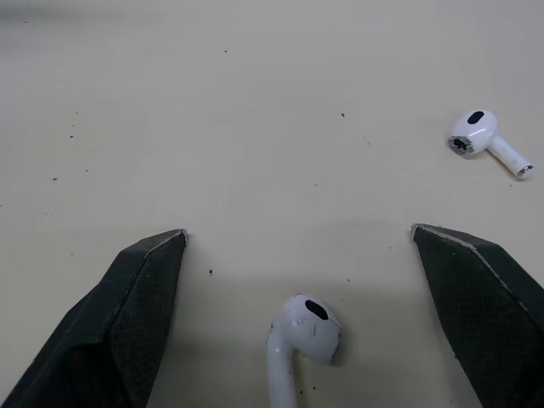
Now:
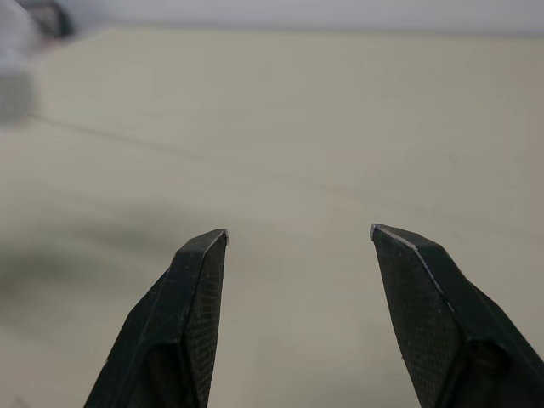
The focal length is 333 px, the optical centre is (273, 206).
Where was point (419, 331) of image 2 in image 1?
on the gripper
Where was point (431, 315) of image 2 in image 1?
on the gripper
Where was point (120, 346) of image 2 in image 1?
on the gripper
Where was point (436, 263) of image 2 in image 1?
on the gripper
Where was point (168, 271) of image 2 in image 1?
on the gripper
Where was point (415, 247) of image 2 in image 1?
on the gripper
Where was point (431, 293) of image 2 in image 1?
on the gripper
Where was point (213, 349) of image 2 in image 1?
on the gripper
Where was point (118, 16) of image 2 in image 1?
out of view
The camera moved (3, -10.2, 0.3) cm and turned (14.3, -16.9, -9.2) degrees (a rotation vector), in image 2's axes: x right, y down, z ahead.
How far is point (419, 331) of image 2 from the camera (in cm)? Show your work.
In image 1: it moves with the camera, so can't triangulate
Depth by eye ≈ 7.2 cm
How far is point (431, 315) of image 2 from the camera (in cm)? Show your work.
In image 1: it moves with the camera, so can't triangulate
Depth by eye ≈ 6.7 cm
